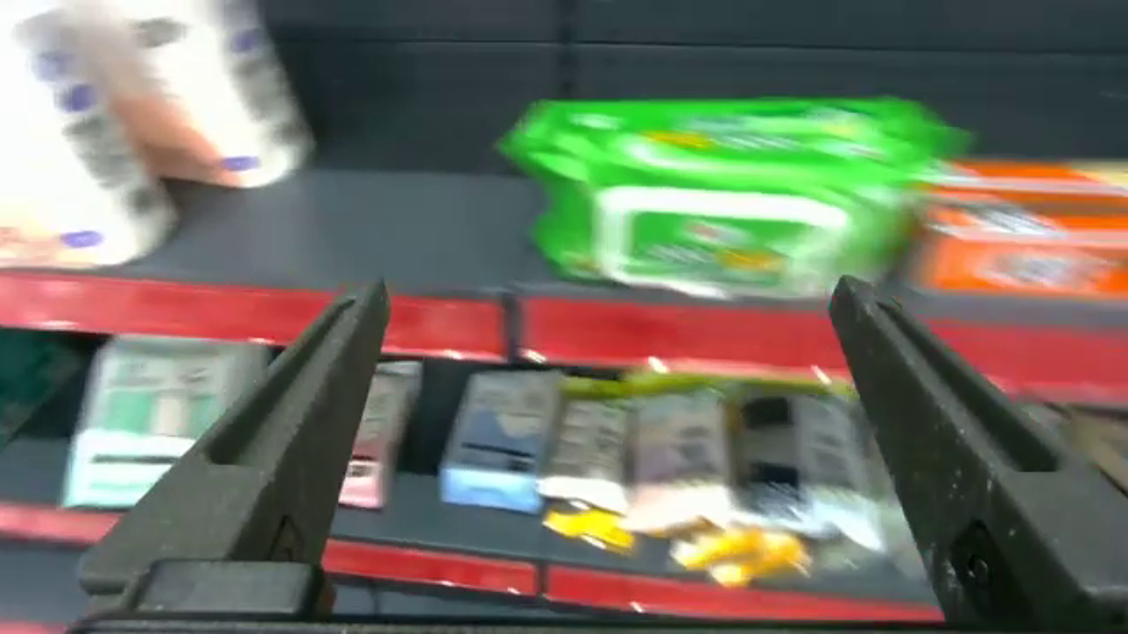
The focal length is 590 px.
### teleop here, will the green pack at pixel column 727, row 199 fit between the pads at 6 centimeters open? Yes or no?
no

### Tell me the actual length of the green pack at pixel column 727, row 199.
~17.8 centimeters

